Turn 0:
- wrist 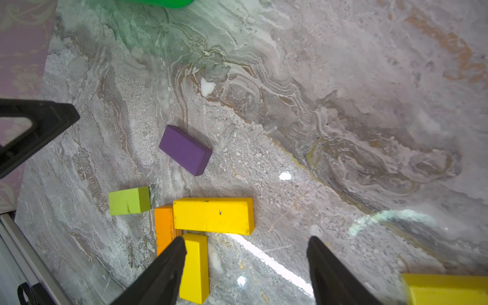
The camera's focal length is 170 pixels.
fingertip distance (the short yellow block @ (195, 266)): 12.2 cm.
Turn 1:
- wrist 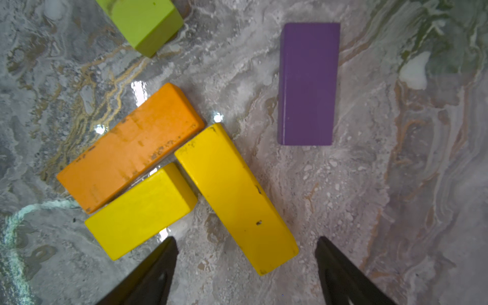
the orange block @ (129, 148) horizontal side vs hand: Left.
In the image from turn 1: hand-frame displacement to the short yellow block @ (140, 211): Left by 6.3 cm, up by 1.1 cm, forward by 1.3 cm.
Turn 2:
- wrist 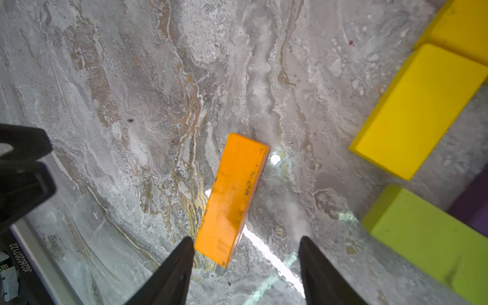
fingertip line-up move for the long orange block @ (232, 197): Left by 0.9 cm, up by 0.6 cm.
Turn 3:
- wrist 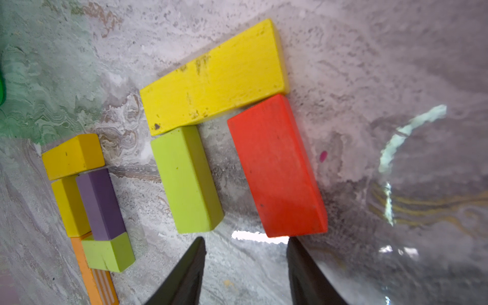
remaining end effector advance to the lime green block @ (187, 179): 2.2 cm.
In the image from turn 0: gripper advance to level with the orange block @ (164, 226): 7.8 cm.
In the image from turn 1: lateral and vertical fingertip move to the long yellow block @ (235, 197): Left by 0.6 cm, up by 1.8 cm.
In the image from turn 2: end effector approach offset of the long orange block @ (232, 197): 3.0 cm.
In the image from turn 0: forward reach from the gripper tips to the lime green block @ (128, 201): 10.6 cm.
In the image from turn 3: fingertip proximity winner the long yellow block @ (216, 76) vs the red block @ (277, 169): The red block.
